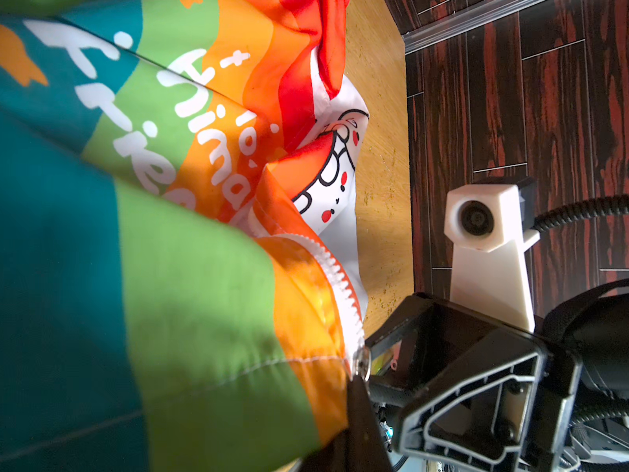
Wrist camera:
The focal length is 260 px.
[INFO] the point at (622, 244)-the point at (80, 136) closer to camera: the point at (80, 136)
[INFO] distance camera to the point at (360, 445): 6.1 centimeters
[INFO] depth of the point at (249, 142): 19.3 centimeters
[INFO] estimated 3D distance, the point at (249, 142) to the point at (449, 29): 73.7 centimeters
[INFO] lens-to-point at (449, 29) distance: 64.8 centimeters
